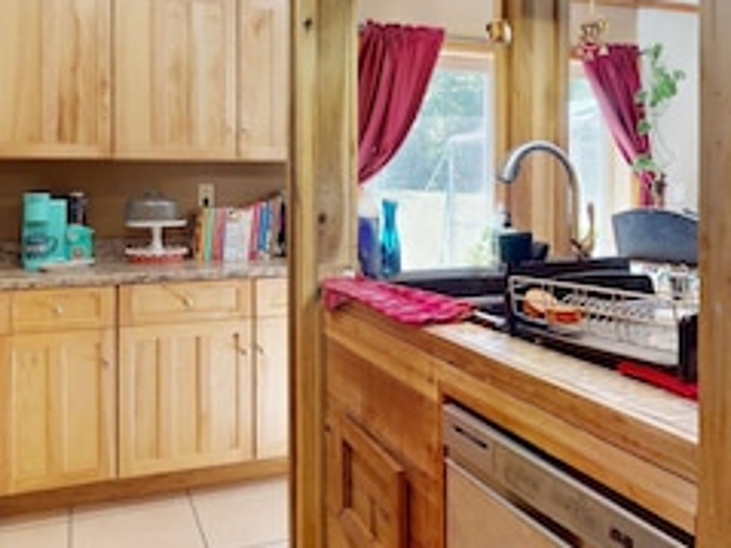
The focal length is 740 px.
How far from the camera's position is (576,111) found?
461 centimetres

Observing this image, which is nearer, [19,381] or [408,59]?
[19,381]

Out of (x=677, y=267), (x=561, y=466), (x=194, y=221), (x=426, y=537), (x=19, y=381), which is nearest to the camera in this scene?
(x=561, y=466)

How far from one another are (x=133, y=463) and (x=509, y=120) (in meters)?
2.01

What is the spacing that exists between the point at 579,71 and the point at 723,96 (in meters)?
3.96

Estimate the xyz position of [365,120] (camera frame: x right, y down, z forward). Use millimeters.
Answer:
(-1, -829, 3843)

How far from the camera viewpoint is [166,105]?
3.24 meters

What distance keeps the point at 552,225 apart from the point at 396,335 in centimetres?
149

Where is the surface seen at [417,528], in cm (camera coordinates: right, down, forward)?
(11, 53, 166)

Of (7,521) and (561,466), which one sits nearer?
(561,466)

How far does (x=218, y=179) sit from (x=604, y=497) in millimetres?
2911

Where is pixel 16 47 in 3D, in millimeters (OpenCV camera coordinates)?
(-1458, -956, 2982)

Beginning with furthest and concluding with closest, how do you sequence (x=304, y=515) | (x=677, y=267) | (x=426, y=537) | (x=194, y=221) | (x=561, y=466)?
(x=194, y=221) > (x=304, y=515) > (x=677, y=267) > (x=426, y=537) > (x=561, y=466)

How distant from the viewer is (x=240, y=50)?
3305 mm

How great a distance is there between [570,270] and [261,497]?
2.04 meters

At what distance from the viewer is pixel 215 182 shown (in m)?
3.67

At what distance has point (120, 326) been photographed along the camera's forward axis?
2.99 meters

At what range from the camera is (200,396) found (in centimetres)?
315

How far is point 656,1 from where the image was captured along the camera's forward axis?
4.46 m

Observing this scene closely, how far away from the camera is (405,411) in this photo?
1691 millimetres

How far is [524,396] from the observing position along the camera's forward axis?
1.25 metres

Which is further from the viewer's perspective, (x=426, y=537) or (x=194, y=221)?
(x=194, y=221)

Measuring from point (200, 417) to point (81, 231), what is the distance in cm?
98
